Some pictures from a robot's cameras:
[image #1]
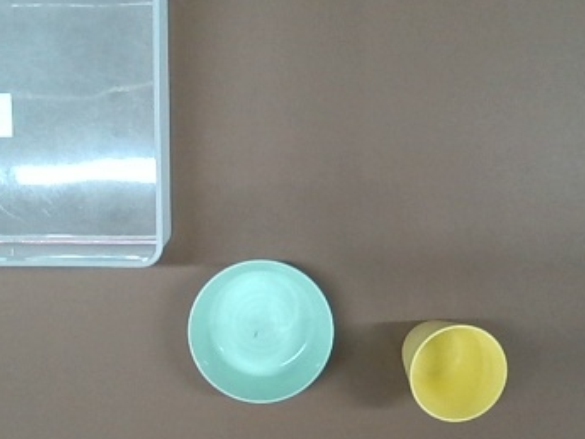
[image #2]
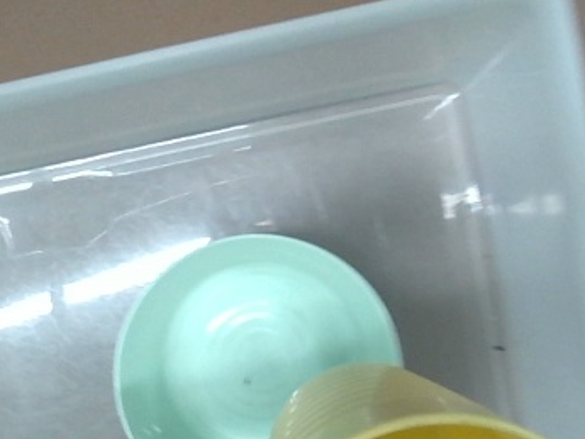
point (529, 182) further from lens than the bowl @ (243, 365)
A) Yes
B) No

B

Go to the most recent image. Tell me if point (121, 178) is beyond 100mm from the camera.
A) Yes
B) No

A

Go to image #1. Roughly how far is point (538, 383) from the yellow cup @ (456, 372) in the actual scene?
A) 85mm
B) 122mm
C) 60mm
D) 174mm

A

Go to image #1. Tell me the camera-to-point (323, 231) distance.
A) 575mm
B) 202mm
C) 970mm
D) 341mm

A

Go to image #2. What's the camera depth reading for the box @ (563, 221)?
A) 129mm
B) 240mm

B

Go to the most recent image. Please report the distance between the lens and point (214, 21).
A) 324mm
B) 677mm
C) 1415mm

A

